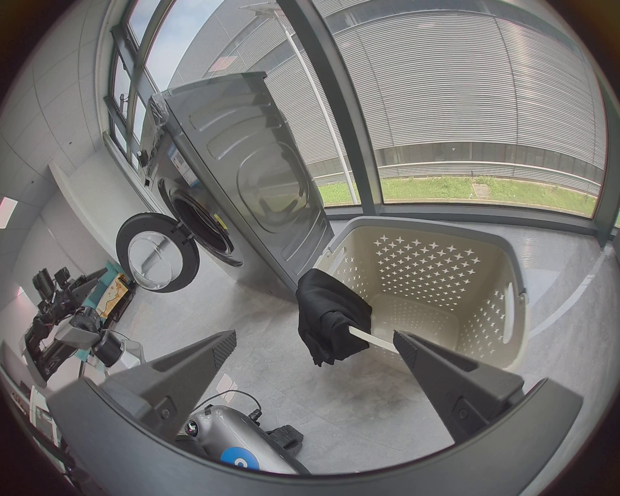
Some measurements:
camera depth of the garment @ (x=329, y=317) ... 258 mm
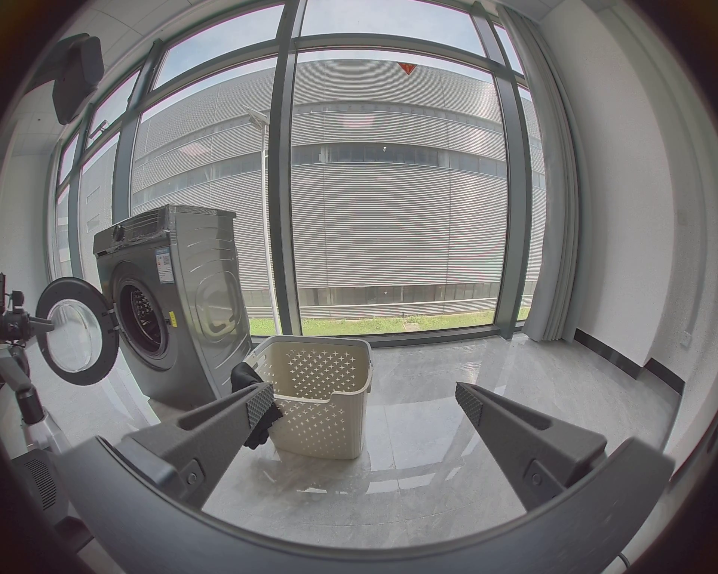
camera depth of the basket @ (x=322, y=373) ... 690 mm
